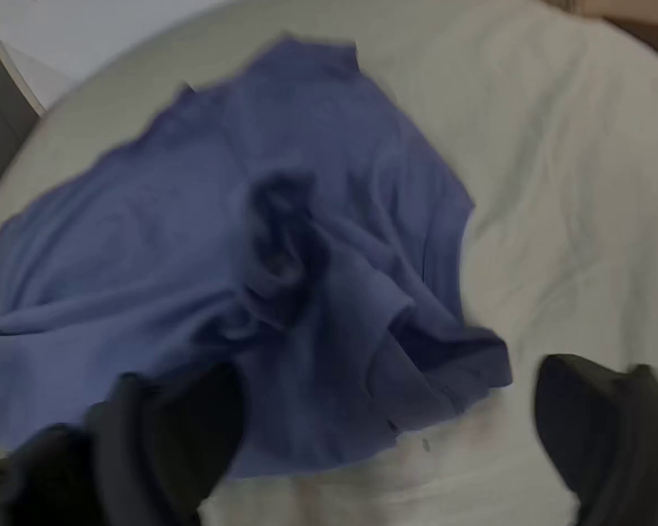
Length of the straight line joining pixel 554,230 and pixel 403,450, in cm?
Roughly 13.3 cm in a straight line.

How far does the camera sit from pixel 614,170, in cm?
About 14.2 cm from the camera.

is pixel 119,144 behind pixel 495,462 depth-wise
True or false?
true

